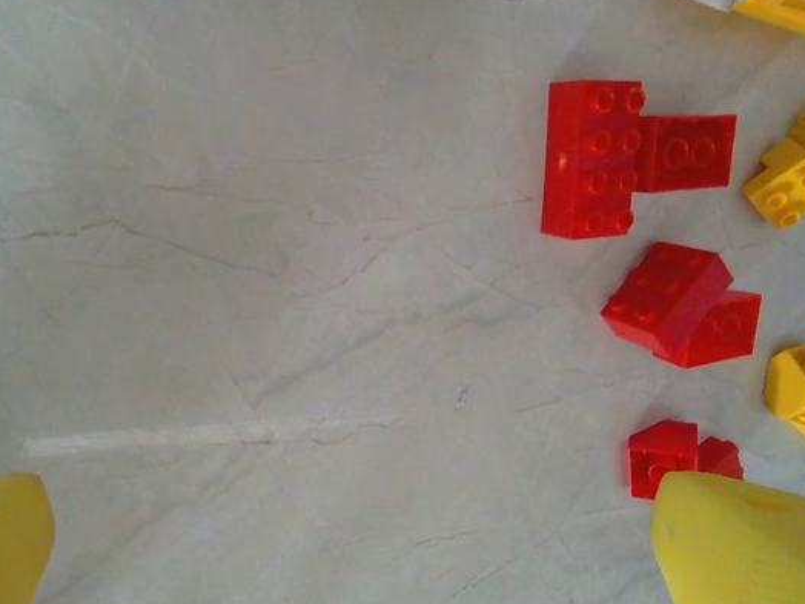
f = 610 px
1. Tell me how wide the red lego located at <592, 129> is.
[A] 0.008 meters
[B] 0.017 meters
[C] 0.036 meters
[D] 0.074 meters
[C]
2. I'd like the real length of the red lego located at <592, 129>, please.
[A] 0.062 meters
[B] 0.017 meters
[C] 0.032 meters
[A]
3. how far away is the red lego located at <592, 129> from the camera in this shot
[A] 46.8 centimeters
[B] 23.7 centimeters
[B]
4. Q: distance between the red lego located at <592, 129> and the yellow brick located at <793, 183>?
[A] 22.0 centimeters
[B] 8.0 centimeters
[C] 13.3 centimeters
[C]
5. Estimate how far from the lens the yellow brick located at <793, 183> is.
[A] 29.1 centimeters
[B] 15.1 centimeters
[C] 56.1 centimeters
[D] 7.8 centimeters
[A]
